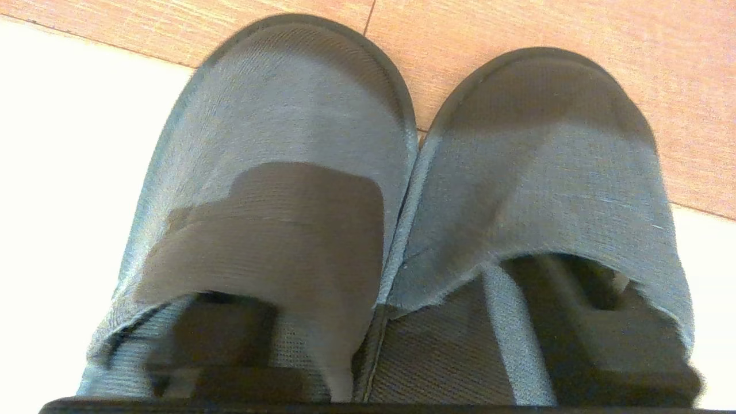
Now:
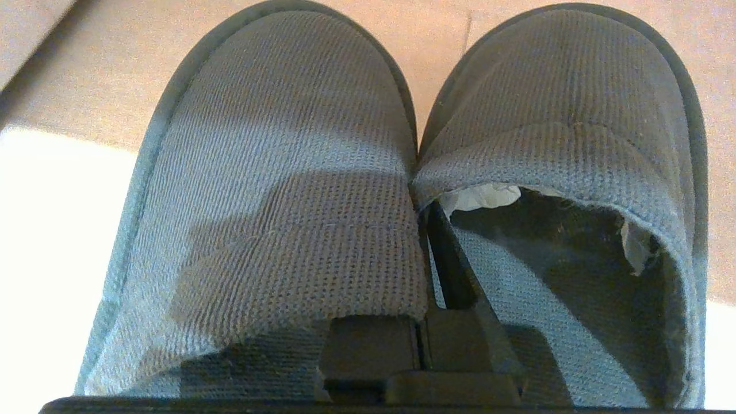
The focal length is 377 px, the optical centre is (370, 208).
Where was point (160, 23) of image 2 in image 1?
out of view
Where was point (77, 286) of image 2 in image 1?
out of view
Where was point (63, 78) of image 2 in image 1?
out of view
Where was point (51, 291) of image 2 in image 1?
out of view
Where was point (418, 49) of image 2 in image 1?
out of view
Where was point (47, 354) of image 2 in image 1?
out of view
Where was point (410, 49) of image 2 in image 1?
out of view
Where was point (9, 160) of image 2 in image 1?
out of view
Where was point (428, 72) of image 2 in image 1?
out of view
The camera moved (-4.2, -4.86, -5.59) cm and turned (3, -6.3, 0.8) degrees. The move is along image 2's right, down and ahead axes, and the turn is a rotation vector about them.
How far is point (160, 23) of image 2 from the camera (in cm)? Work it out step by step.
Match in image 1: out of view, so can't triangulate
Depth ≈ 29.8 cm
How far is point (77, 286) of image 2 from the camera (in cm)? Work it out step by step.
Match in image 1: out of view, so can't triangulate
Depth ≈ 22.9 cm
